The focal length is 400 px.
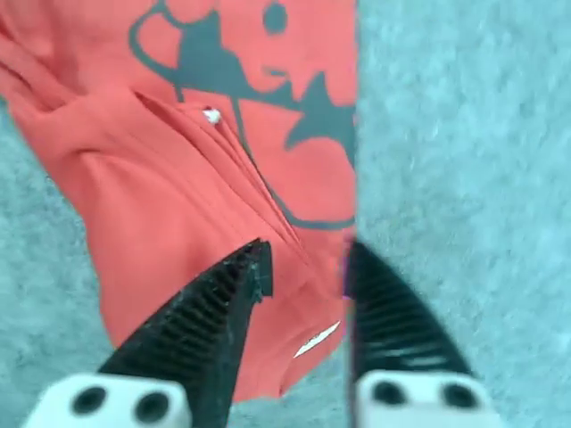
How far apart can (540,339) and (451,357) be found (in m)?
0.207

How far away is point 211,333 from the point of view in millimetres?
95

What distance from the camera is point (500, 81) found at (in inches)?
7.12

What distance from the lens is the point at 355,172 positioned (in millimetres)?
185

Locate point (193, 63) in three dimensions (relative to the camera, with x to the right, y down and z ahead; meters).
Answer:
(-0.034, -0.056, 0.158)

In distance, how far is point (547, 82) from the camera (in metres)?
0.184

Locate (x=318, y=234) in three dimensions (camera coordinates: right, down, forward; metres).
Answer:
(0.018, 0.012, 0.192)

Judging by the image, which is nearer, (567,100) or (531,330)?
(567,100)

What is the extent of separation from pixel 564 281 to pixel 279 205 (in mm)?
171

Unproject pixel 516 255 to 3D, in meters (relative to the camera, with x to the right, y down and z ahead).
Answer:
(0.125, 0.025, 0.215)

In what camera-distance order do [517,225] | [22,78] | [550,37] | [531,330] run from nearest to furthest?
1. [22,78]
2. [550,37]
3. [517,225]
4. [531,330]

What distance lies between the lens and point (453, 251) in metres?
0.209

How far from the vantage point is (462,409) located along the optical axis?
70 millimetres

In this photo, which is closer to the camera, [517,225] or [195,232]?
[195,232]

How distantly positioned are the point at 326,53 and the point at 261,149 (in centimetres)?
4.7

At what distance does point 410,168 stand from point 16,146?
16.8cm

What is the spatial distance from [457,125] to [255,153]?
0.302 feet

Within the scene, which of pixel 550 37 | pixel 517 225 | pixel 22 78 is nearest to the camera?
pixel 22 78

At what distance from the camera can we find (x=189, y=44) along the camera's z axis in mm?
155

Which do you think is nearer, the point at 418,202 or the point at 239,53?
the point at 239,53

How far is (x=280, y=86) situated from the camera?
0.540ft

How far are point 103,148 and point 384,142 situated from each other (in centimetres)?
11.8

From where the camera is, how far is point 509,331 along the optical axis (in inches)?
9.38
